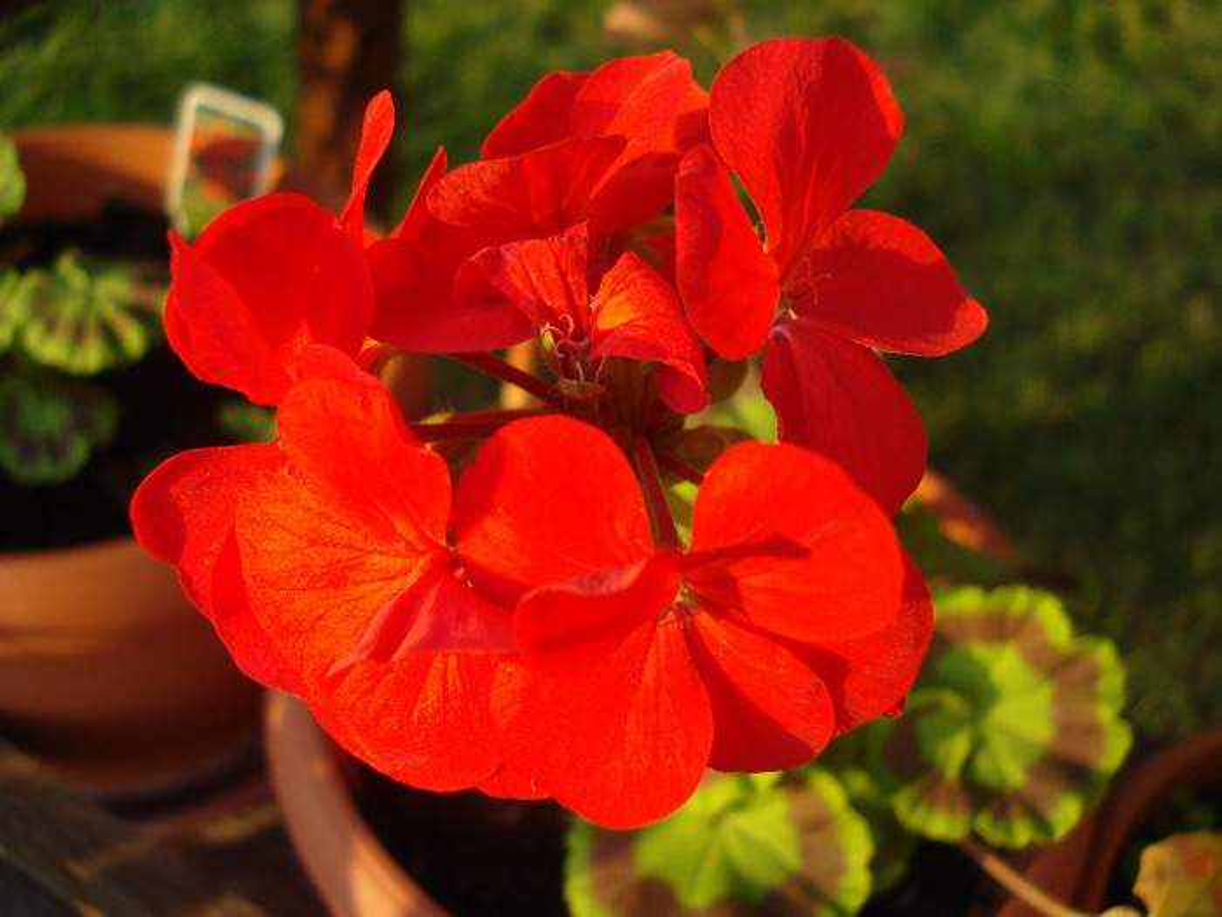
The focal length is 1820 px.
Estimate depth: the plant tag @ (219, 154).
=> 36 centimetres
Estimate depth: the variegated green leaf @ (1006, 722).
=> 27 centimetres
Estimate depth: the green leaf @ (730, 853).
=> 27 centimetres
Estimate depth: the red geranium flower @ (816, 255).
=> 21 centimetres
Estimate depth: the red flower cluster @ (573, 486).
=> 19 centimetres
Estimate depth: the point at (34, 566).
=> 31 centimetres
